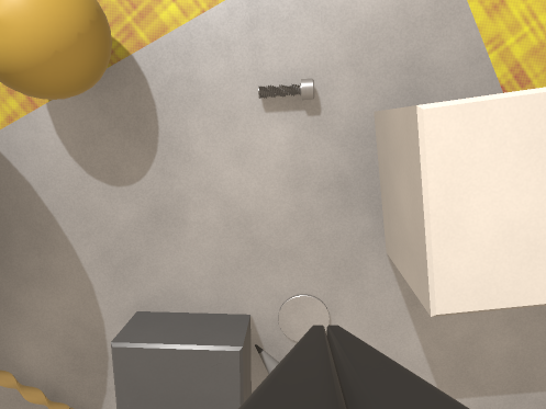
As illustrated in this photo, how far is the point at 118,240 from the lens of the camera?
17.0cm

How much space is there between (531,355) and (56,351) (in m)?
0.213

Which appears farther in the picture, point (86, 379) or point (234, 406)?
point (86, 379)

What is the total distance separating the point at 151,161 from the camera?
0.530 feet

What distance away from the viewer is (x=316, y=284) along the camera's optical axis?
0.552 ft

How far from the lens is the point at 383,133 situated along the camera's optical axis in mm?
138

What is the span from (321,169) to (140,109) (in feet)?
0.252

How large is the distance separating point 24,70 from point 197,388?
0.125 m

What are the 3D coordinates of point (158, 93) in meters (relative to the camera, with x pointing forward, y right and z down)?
(0.156, -0.045, -0.044)

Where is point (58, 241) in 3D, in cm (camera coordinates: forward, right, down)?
(17.1, -9.3, 1.6)

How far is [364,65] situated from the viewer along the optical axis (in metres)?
0.149

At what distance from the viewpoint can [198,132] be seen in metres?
0.158

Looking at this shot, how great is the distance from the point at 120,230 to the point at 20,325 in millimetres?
68

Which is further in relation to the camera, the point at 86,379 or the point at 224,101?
the point at 86,379

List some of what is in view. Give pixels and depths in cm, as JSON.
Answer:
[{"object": "block", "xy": [182, 363], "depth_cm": 14.9}, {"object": "cube", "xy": [472, 200], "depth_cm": 10.0}, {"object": "ball", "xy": [49, 43], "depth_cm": 11.7}, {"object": "bolt", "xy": [289, 90], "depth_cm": 14.7}, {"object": "coin", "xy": [302, 315], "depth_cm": 16.9}]

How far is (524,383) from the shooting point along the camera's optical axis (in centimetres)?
17.2

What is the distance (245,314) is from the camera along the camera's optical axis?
6.82 inches

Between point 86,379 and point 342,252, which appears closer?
point 342,252
